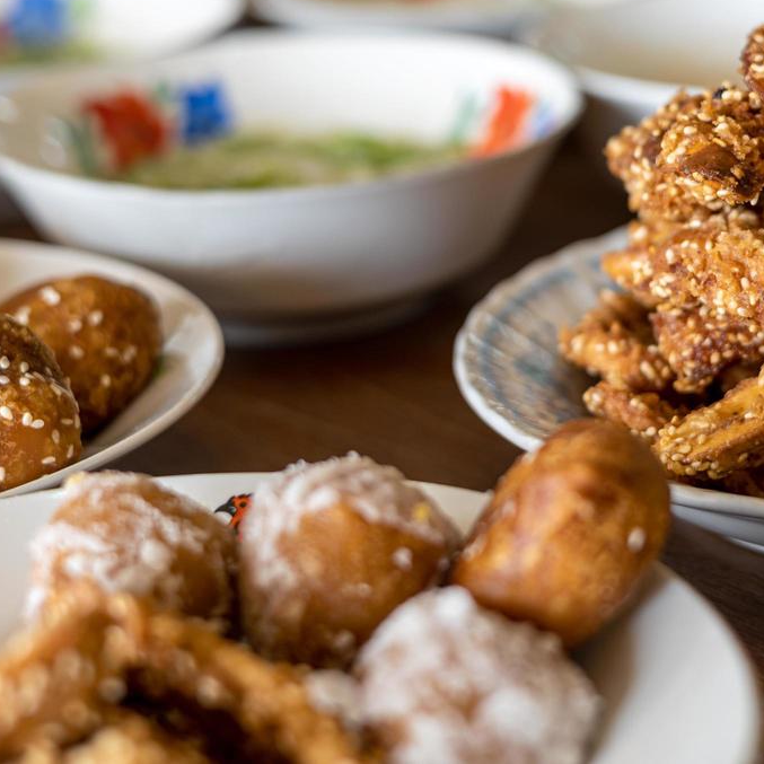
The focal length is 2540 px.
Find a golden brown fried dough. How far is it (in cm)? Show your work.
Position in the image: (569, 530)
Opposite edges: (501, 612), (643, 442)
Span in pixels = √((643 - 501)² + (612 - 442)²) = 222 px
Actual span ≈ 4.2 cm
Depth = focal length · actual span / span in pixels = 2540 · 4.2 / 222 = 48.1 cm
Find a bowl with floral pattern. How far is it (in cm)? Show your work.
Position in the image: (291, 166)
Opposite edges: (3, 176), (545, 160)
Span in pixels = √((545 - 3)² + (176 - 160)²) = 542 px
Actual span ≈ 16.1 cm
Depth = focal length · actual span / span in pixels = 2540 · 16.1 / 542 = 75.5 cm
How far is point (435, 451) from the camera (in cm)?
63.7
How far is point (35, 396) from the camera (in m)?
0.559
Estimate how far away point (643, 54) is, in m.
0.836
